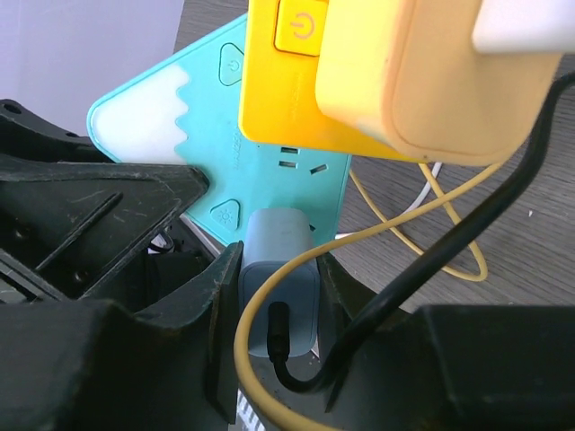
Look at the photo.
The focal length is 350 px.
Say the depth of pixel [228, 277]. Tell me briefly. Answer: The z-distance from the camera to pixel [228, 277] is 10.6 centimeters.
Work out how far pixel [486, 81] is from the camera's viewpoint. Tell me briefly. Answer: Measured from the camera, pixel [486, 81] is 6.1 centimeters away.
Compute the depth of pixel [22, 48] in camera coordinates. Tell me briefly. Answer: In camera coordinates, pixel [22, 48] has a depth of 45.6 centimeters.
